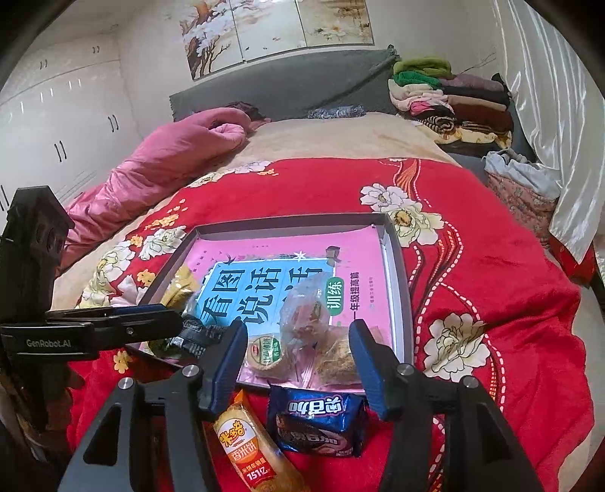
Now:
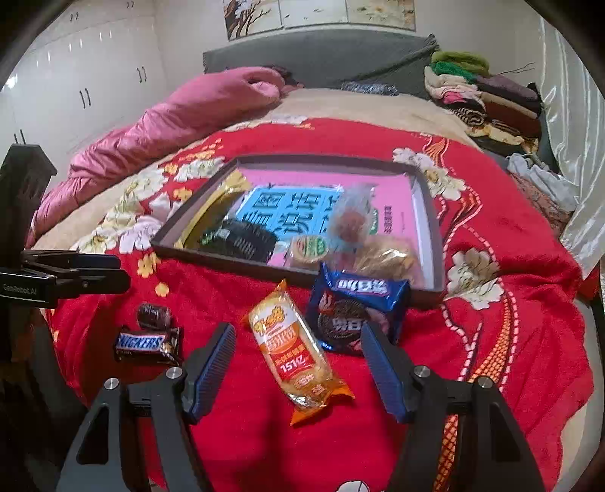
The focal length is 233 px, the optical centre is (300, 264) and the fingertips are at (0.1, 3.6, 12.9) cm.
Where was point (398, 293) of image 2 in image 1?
[353, 412]
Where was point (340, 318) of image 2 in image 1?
[297, 432]
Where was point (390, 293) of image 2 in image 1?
[344, 411]
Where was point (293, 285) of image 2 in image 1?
[252, 394]
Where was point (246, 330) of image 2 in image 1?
[213, 439]
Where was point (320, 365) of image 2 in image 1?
[280, 477]
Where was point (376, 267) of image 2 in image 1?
[336, 371]
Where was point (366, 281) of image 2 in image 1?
[318, 401]
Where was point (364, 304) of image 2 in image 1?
[316, 426]
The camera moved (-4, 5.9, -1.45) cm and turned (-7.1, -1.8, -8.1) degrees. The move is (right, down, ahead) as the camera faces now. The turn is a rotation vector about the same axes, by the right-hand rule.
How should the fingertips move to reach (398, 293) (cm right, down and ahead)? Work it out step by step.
Same point in image 1: (353, 412)
Lens distortion: too large to triangulate
Estimated depth ≈ 14.0 cm
Right of the camera ≈ 6.4 cm
Down from the camera ≈ 1.8 cm
Offset = (right, down, depth) − fingertips = (6.4, 1.8, 14.0) − (0.1, 3.6, 12.9) = (6.3, -1.8, 1.1) cm
Between the fingers? no
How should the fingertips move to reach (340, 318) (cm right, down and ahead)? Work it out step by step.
Same point in image 1: (297, 432)
Lens distortion: too large to triangulate
Estimated depth ≈ 15.5 cm
Right of the camera = (x − centre x) × depth ÷ focal length = (340 − 300) × 15.5 ÷ 233 = 2.7 cm
Down from the camera = (y − centre y) × depth ÷ focal length = (318 − 264) × 15.5 ÷ 233 = 3.6 cm
Offset = (right, down, depth) − fingertips = (2.7, 3.6, 15.5) − (0.1, 3.6, 12.9) = (2.6, 0.0, 2.6) cm
Between the fingers? no
